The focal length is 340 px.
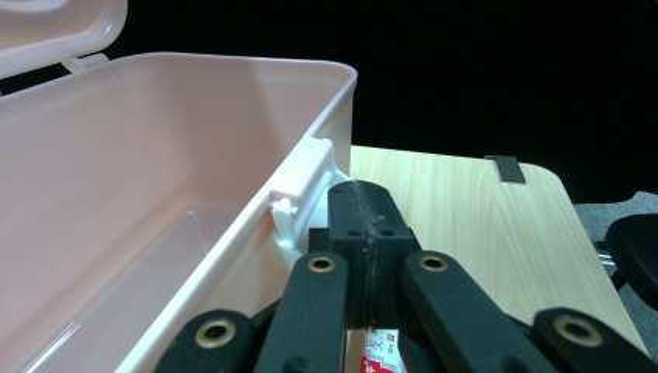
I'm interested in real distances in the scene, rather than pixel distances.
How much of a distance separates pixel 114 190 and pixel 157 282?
68mm

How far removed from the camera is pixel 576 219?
0.269 metres

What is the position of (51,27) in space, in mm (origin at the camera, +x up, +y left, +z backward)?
(94, 163, -197)

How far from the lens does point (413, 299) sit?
0.065 meters

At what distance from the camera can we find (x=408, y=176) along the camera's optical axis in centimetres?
32.4

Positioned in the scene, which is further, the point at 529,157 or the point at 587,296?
the point at 529,157

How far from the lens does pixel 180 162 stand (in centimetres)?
26.9

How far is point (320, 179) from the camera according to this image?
0.319ft

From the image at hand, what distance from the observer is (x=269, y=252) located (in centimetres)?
8.9

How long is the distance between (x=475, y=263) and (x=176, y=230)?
0.749 feet

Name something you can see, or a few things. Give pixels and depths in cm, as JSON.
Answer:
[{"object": "white latch", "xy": [300, 193], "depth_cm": 8.3}]

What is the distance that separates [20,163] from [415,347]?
0.208 m

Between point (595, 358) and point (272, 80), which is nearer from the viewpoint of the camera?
point (595, 358)

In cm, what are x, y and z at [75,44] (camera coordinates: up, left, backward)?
(8.4, 15.1, -19.8)

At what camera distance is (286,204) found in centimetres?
8.2

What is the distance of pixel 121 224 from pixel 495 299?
0.836 feet

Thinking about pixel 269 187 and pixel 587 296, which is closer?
pixel 269 187

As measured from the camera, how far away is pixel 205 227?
10.71 inches
